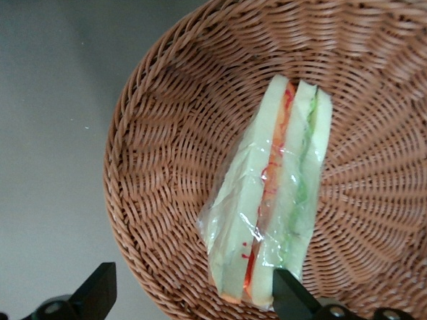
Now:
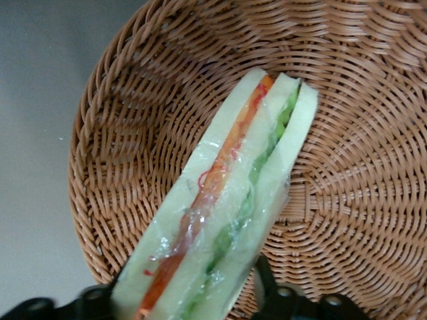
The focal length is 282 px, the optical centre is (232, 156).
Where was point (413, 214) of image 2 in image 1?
[399, 203]
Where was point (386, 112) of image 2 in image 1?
[381, 117]
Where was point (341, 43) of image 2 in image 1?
[346, 57]
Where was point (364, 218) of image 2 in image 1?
[359, 205]
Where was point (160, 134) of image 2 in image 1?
[183, 127]
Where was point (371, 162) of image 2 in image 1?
[367, 158]
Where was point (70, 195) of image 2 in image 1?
[104, 179]
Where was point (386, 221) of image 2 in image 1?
[377, 208]
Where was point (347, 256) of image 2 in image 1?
[343, 237]
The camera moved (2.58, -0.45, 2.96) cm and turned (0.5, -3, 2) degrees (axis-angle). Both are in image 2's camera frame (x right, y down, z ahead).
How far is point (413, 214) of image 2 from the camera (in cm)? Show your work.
Same point in image 1: (399, 203)
Lens distortion: small
Corrected for the turn = (399, 203) rotated by (-0.5, 3, -2) degrees = (422, 201)
Disparity in y = 201 − 214 = -13 px
Pixels from centre = 201 − 156 = 45 px
Depth = (focal length × move down − pixels from centre × move ahead) ÷ disparity = (282 × (-0.45) − 45 × 2.96) ÷ (-13) = (-126.9 − 133.2) ÷ (-13) = -260.1 ÷ (-13) = 20.0 cm
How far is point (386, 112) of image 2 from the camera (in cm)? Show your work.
Same point in image 1: (381, 117)
Lens distortion: small
Corrected for the turn = (381, 117) rotated by (-0.5, 3, -2) degrees = (399, 113)
Disparity in x = 399 − 386 = 13 px
Pixels from centre = 399 − 232 = 167 px
Depth = (focal length × move right − pixels from centre × move ahead) ÷ disparity = (282 × 2.58 − 167 × 2.96) ÷ 13 = (727.56 − 494.32) ÷ 13 = 233.24 ÷ 13 = 17.9 cm
